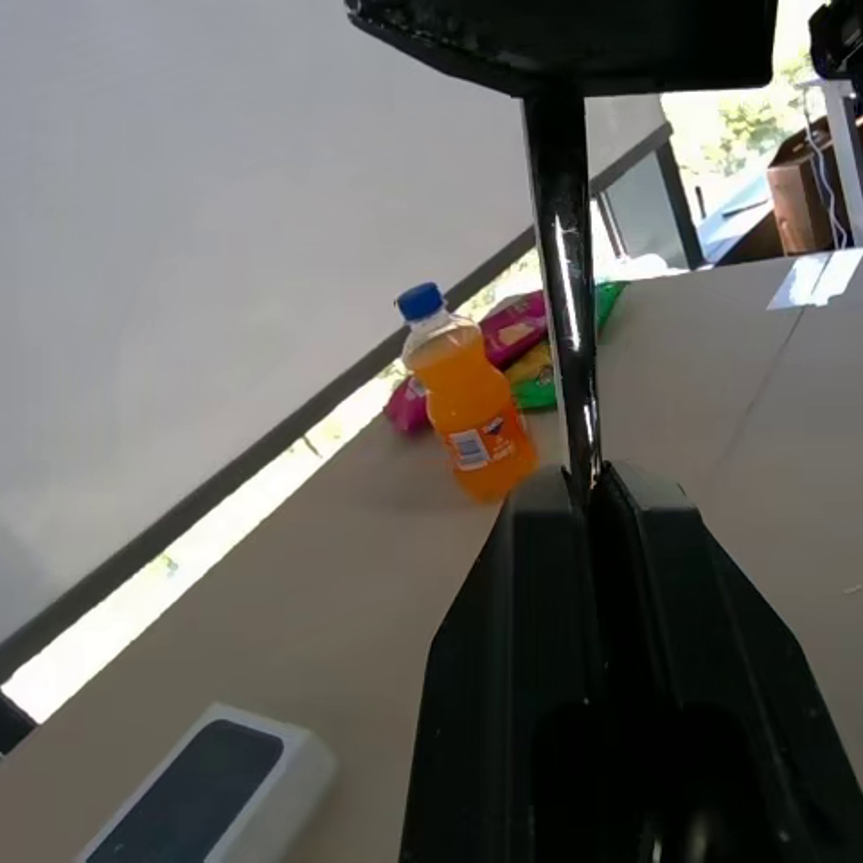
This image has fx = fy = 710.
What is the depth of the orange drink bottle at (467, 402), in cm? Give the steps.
Physical size ≈ 6.3 cm
Endpoints: (430, 419), (509, 384)
Size in the image = √((509 - 430)² + (419 - 384)²) = 86 px
Distance from the camera = focal length × physical size / size in the image = 710 × 6.3 / 86 = 52.0 cm
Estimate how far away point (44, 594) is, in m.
0.683
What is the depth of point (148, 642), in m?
0.580
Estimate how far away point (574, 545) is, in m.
0.073
